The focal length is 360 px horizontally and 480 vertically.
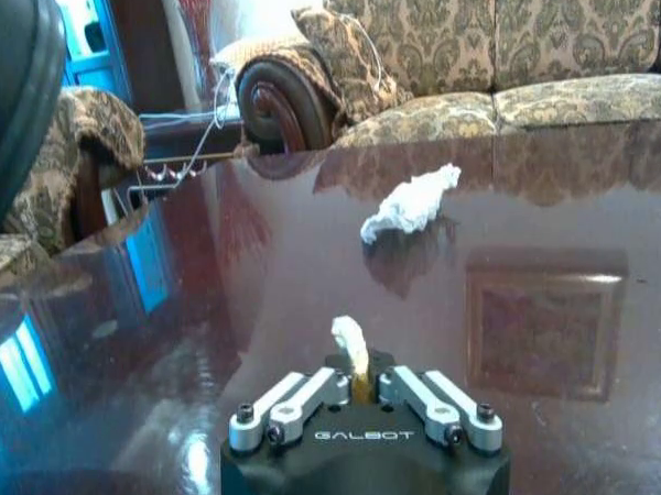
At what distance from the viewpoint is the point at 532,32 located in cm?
136.3

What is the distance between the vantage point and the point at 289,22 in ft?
6.593

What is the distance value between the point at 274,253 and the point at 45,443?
0.738 ft

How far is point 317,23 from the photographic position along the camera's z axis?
49.18 inches

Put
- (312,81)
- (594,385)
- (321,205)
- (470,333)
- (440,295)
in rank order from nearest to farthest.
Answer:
(594,385) < (470,333) < (440,295) < (321,205) < (312,81)

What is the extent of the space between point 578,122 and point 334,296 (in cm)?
88.6

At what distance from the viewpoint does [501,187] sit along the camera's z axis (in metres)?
0.446

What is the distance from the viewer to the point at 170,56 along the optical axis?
2278mm

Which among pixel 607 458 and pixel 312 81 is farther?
pixel 312 81

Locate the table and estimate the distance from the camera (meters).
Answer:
(309, 263), 0.362 meters

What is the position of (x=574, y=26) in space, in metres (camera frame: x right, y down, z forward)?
(0.914, -0.621, 1.312)

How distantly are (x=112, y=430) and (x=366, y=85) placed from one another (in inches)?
46.92

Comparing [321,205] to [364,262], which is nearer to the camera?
[364,262]

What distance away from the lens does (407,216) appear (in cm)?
34.1

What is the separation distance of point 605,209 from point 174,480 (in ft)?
1.373

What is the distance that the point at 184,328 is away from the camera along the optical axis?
302 millimetres

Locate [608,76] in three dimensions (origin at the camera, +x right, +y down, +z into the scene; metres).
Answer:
(0.948, -0.438, 1.193)

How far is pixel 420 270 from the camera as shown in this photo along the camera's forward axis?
12.58 inches
